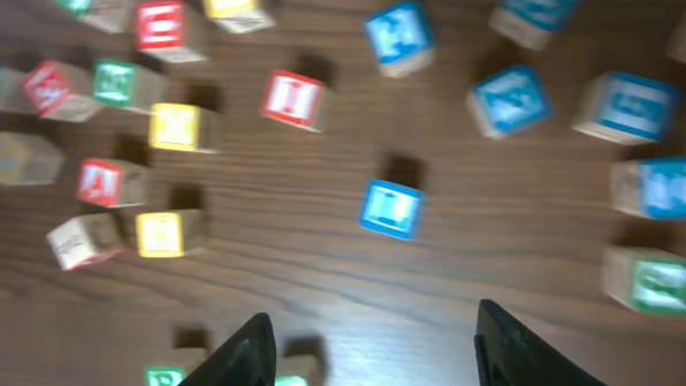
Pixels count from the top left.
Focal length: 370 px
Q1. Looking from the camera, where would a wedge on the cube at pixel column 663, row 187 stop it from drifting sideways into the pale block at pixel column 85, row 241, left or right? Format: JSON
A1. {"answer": "left"}

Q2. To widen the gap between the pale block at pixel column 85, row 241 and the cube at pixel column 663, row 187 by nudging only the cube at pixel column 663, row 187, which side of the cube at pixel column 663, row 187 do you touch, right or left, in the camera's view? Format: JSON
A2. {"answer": "left"}

